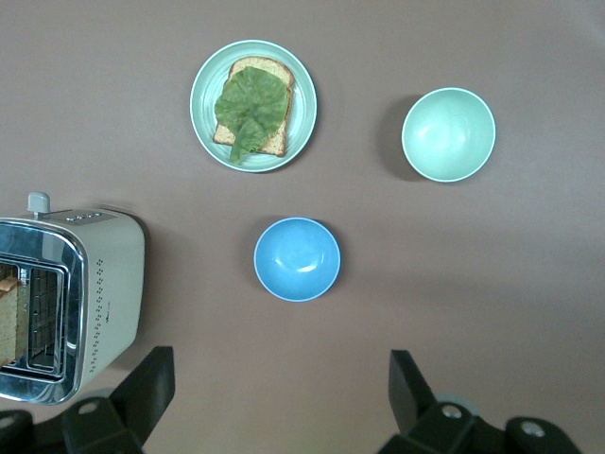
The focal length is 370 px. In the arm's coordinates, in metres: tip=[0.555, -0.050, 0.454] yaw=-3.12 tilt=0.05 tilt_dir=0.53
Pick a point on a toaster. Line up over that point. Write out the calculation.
Toaster: pixel (70, 262)
Where the gripper would land: (312, 237)
Error right in the image ≈ -0.299 m
Error up in the image ≈ -0.005 m
Image right, in the arm's axes = (cos(yaw), sin(yaw)) = (cos(-3.12), sin(-3.12)) = (-1.000, -0.022)
Image up, in the arm's axes = (-sin(yaw), cos(yaw)) = (0.022, -1.000)
Move = error right × image right + error up × image up = -0.299 × (-1.000, -0.022) + (-0.005) × (0.022, -1.000) = (0.299, 0.012) m
Target = tip + move = (0.555, -0.050) + (0.299, 0.012) = (0.854, -0.038) m
Distance to move = √(0.299² + 0.012²) = 0.299 m
Lined up to begin with (within 0.02 m)? 0.299 ≥ 0.02, so no
